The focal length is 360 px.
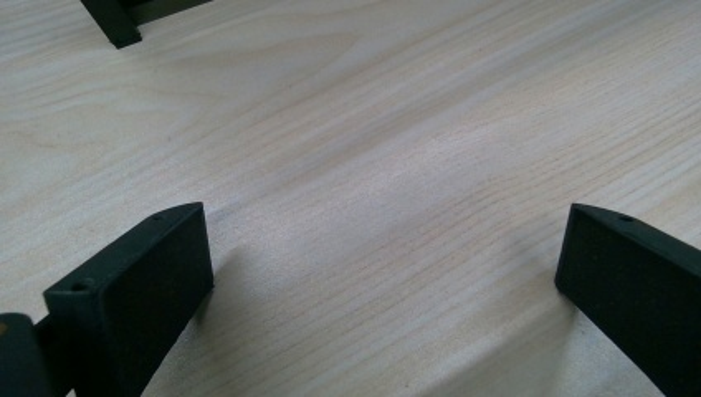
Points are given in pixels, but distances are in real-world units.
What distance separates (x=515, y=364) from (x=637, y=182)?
4.15 inches

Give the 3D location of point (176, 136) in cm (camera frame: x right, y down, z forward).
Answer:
(-8.8, -3.1, 18.0)

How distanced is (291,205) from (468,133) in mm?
94

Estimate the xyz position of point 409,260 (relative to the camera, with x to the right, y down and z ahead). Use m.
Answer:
(0.024, 0.026, 0.150)

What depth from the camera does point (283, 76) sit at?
0.198 metres

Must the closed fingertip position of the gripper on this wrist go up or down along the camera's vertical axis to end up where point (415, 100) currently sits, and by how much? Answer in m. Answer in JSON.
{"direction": "up", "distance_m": 0.060}

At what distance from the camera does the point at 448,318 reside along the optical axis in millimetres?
139

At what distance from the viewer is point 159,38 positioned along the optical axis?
21.3 centimetres

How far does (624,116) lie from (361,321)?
170 millimetres

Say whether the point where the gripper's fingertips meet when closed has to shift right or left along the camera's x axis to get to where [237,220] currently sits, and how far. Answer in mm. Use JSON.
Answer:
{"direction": "left", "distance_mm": 60}

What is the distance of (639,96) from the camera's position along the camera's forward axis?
0.620 feet

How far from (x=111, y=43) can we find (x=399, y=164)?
0.185m

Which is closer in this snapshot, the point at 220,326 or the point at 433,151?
the point at 220,326

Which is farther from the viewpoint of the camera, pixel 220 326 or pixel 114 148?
pixel 114 148

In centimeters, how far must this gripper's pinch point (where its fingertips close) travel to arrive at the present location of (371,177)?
5.7

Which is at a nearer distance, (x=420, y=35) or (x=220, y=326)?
(x=220, y=326)

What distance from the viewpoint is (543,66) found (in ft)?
0.658

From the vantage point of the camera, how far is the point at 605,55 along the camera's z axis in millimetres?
205

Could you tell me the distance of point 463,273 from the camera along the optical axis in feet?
0.482

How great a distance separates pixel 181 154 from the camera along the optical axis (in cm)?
17.5

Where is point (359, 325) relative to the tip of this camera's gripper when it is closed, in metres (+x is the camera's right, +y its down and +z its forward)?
(-0.006, 0.041, 0.025)

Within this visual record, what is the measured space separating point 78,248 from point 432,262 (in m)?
0.151

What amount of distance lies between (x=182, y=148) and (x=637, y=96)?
0.779 feet

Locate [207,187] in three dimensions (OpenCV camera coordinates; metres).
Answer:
(-0.067, -0.005, 0.166)

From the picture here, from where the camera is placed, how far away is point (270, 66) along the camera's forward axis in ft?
0.661
